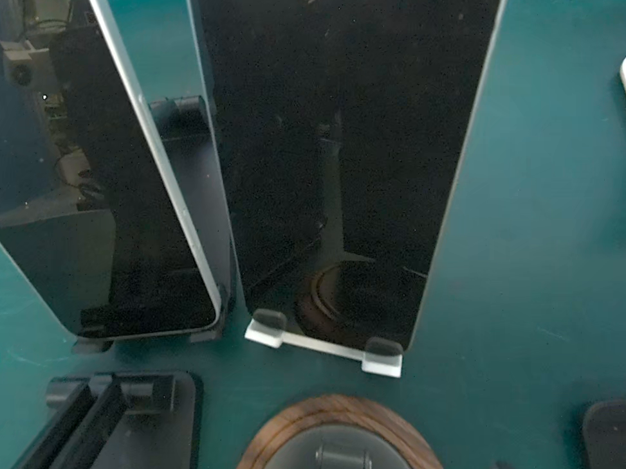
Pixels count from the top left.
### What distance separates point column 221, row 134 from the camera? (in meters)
0.125 m

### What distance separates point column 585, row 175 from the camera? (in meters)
0.222 m

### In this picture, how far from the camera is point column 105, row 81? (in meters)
0.121 m

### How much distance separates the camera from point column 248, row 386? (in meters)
0.201 m

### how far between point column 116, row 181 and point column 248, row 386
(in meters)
0.108 m

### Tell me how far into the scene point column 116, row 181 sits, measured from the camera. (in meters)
0.141 m

